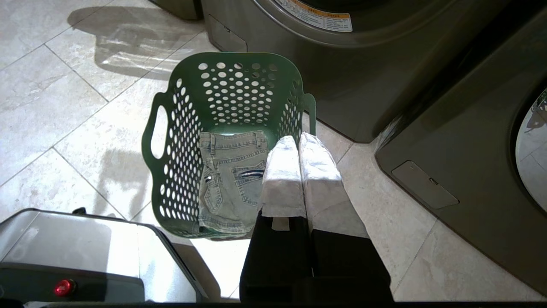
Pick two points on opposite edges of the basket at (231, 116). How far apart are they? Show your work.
Actual size ~ 41.1 cm
Edges: (154, 213), (280, 56)
Size in pixels = sqrt((280 - 154)**2 + (213 - 56)**2) = 201 px
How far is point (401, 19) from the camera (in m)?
0.499
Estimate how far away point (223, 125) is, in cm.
80.9
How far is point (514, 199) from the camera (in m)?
0.564
